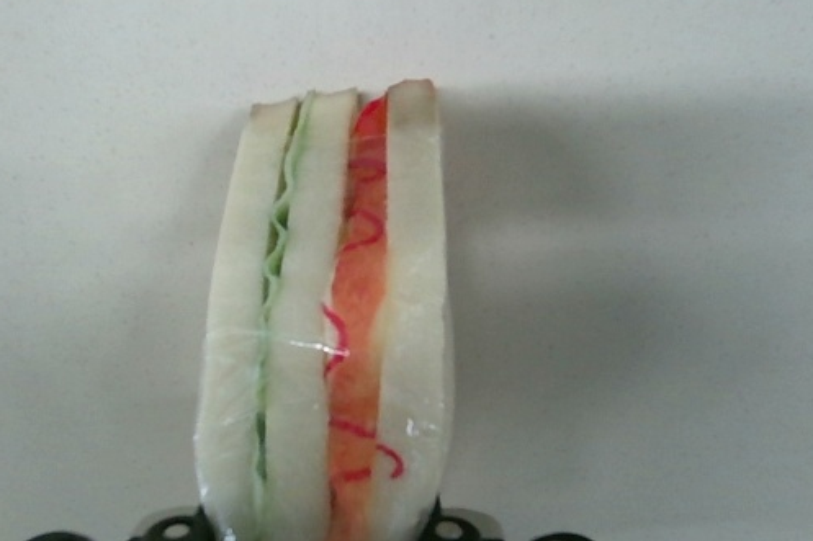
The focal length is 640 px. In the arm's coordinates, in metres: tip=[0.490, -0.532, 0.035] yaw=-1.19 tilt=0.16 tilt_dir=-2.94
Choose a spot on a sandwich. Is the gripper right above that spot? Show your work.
Sandwich: pixel (329, 414)
Going straight down, the gripper lands at: (343, 410)
Offset right in the image ≈ 0.005 m (measured parallel to the ground, though from here the point appears left of the landing spot)
Offset up in the image ≈ 0.042 m
Image right, in the arm's axes = (cos(yaw), sin(yaw)) = (cos(-1.19), sin(-1.19)) = (0.372, -0.928)
Image up, in the arm's axes = (-sin(yaw), cos(yaw)) = (0.928, 0.372)
Move = offset right × image right + offset up × image up = 0.005 × (0.372, -0.928) + 0.042 × (0.928, 0.372) = (0.041, 0.011) m
Goal = tip + move = (0.490, -0.532) + (0.041, 0.011) = (0.531, -0.521) m
Length of the move = √(0.041² + 0.011²) = 0.042 m
Lined up (within 0.02 m)? 0.042 ≥ 0.02, so no
